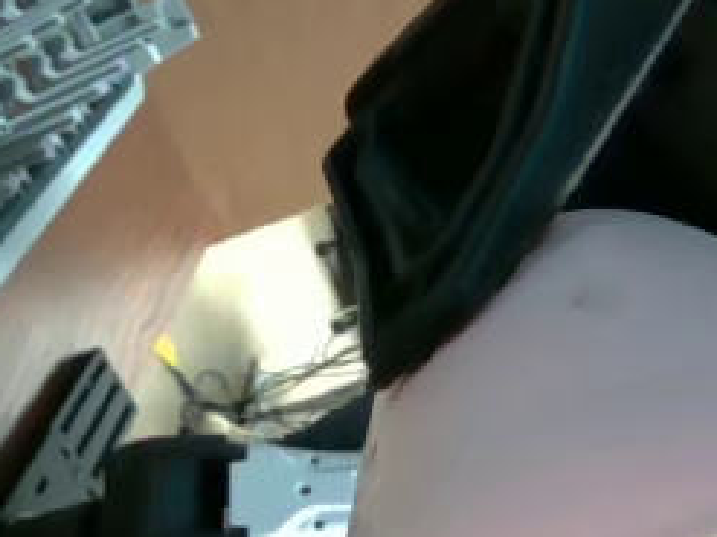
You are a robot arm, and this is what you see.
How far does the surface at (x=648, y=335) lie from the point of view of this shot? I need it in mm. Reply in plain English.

Relative to the camera, the surface at (x=648, y=335) sits at a depth of 88 mm.

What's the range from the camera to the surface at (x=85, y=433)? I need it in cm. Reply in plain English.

The surface at (x=85, y=433) lies at roughly 63.7 cm from the camera.

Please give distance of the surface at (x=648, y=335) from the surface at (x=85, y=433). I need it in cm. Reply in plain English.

The distance of the surface at (x=648, y=335) from the surface at (x=85, y=433) is about 59.9 cm.

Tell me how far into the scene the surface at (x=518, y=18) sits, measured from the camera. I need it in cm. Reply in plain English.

Seen from the camera, the surface at (x=518, y=18) lies at a depth of 13.6 cm.

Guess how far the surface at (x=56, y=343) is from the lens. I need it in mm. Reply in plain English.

The camera is separated from the surface at (x=56, y=343) by 657 mm.

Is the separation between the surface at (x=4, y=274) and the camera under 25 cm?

No

